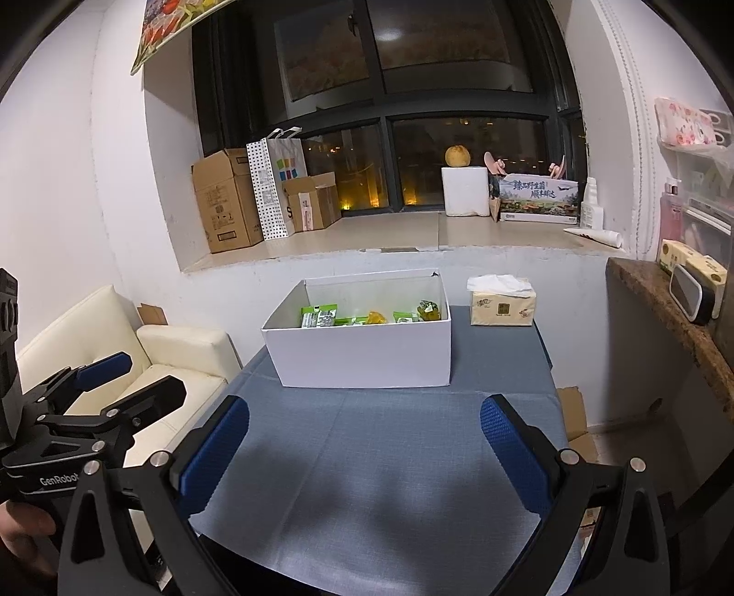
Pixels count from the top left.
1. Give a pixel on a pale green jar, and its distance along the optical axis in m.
I'd need a view that shows the pale green jar, and this one doesn't.
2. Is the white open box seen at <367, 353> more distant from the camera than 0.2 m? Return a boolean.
true
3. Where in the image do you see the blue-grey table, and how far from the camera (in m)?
<376, 482>, 0.296 m
